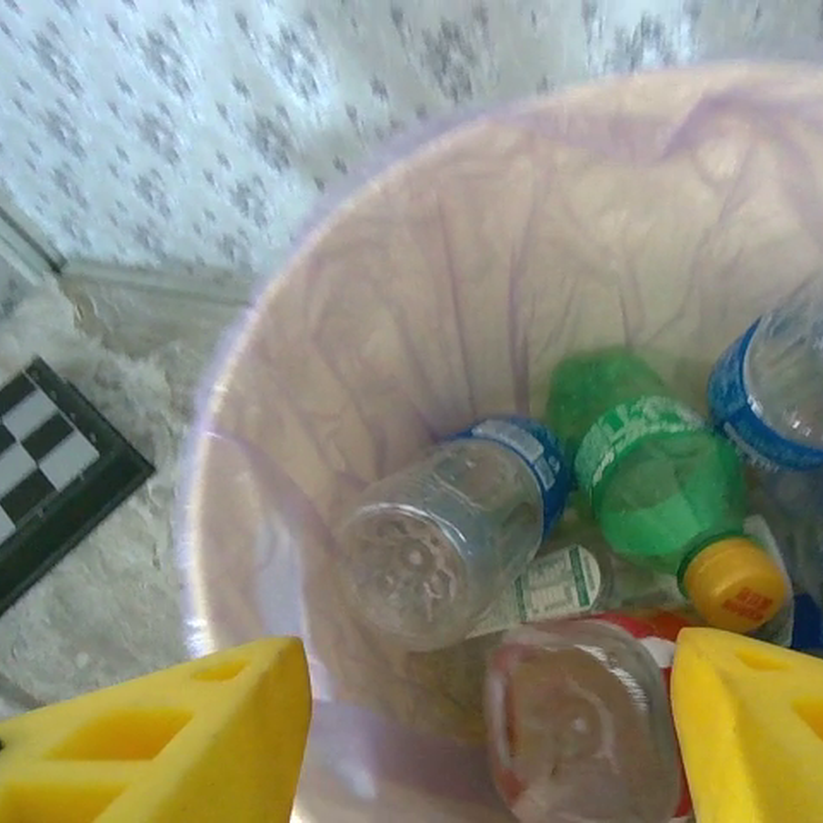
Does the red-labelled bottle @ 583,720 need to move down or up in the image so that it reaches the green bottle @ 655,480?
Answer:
Up
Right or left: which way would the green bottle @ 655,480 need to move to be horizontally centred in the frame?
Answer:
Left
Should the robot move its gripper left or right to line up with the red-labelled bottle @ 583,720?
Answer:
Right
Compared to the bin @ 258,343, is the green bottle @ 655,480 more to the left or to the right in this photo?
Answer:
Right
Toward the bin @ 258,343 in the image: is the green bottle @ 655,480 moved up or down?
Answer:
Up
